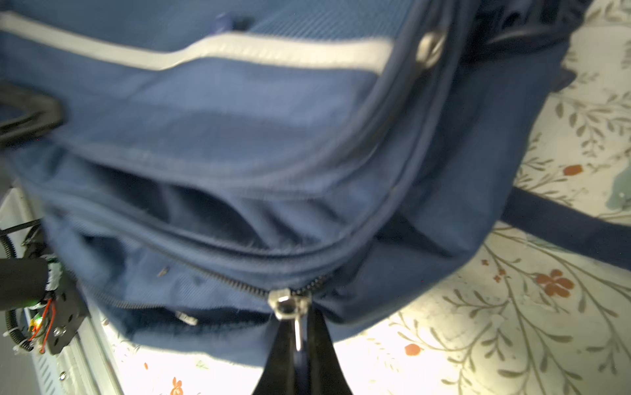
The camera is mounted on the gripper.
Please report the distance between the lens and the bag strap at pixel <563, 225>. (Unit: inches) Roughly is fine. 5
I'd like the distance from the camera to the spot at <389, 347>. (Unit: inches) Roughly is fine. 6
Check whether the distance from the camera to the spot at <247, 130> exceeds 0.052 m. yes
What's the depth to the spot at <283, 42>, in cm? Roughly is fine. 7
